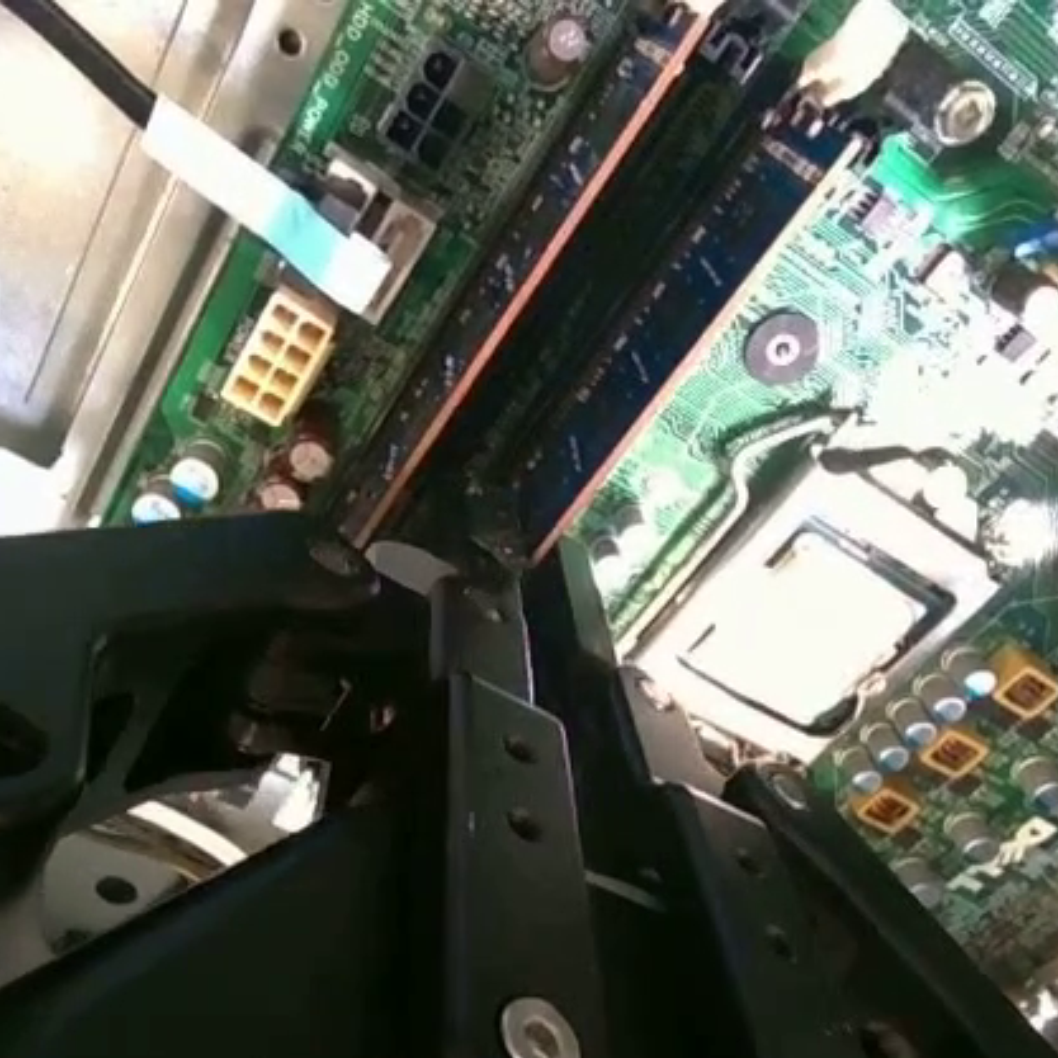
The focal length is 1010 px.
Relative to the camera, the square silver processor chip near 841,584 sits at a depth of 17.8 cm.
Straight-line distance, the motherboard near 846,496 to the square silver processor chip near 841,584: 1.7 cm.
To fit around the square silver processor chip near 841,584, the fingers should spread 5.4 cm.
